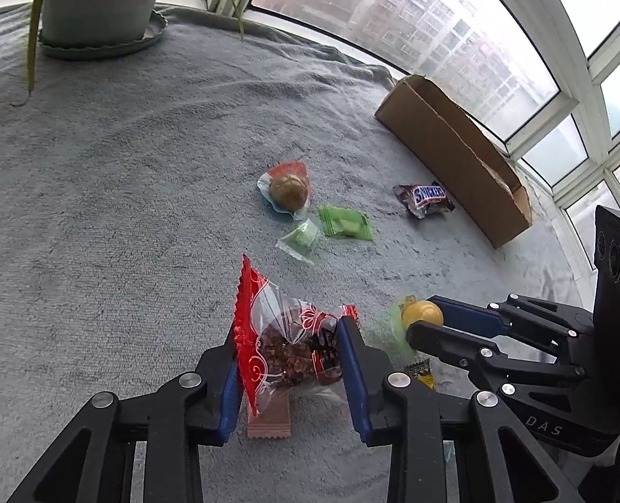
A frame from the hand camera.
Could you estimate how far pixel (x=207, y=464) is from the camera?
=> approx. 10.3 cm
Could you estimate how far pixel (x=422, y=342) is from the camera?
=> approx. 15.5 cm
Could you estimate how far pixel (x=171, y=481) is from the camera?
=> approx. 4.0 cm
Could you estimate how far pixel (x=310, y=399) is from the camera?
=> approx. 14.3 cm
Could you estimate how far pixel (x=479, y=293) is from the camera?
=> approx. 27.4 cm
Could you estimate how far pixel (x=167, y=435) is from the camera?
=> approx. 5.1 cm
